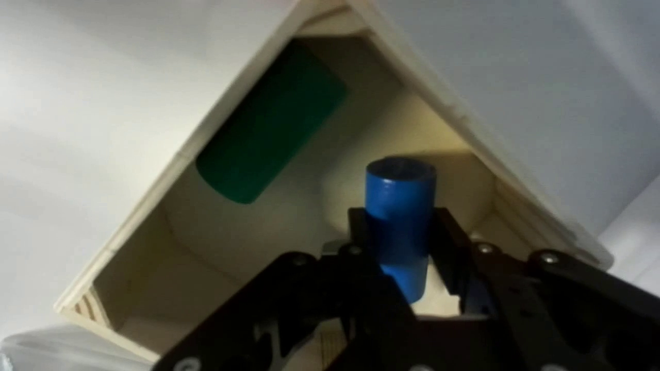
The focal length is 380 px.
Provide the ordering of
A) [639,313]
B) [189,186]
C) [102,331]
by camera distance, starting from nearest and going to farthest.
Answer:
1. [639,313]
2. [102,331]
3. [189,186]

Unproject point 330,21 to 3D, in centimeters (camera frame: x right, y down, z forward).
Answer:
(-0.1, -4.4, 10.0)

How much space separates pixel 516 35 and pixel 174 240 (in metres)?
0.179

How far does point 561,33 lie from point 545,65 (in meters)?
0.013

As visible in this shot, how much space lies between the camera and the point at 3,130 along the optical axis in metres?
0.157

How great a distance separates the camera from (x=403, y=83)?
0.530 ft

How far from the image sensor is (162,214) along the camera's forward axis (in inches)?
6.82

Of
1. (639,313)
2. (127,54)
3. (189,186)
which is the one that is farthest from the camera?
(189,186)

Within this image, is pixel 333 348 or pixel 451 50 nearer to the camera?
pixel 451 50

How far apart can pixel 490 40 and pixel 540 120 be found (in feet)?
0.151

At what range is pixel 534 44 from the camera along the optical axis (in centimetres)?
16.2

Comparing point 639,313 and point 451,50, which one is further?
point 451,50

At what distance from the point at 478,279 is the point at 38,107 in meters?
0.178

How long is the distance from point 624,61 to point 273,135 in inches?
6.26

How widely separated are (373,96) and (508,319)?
0.106m

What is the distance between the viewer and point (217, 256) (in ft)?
0.615

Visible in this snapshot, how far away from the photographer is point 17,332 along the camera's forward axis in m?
0.199

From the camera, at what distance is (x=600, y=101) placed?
17.5 centimetres

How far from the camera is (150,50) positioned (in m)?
0.150

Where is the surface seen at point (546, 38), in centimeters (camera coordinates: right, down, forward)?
(9.1, -6.3, 16.1)

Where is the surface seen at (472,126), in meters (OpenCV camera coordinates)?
(0.040, -0.017, 0.108)

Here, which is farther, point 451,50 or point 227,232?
point 227,232

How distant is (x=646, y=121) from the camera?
7.15 inches
